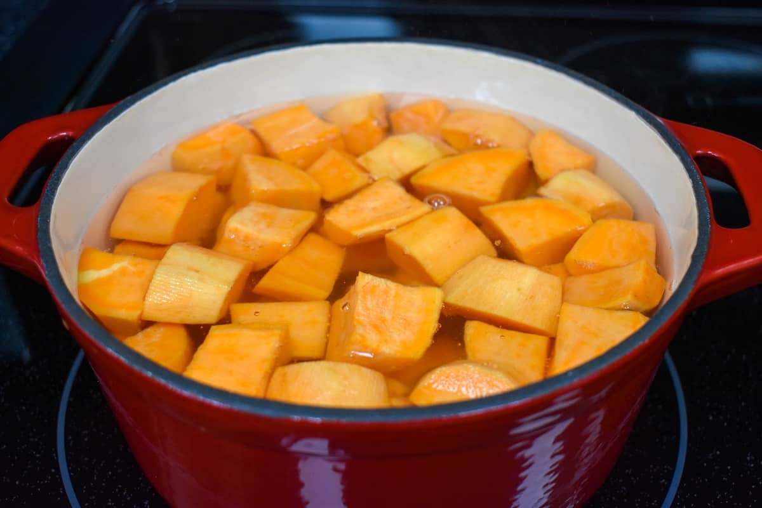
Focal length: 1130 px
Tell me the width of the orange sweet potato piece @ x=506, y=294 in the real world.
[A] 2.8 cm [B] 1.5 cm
A

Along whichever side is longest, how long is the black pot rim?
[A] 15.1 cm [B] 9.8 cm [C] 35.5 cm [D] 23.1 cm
D

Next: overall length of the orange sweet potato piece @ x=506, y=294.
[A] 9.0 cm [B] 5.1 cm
B

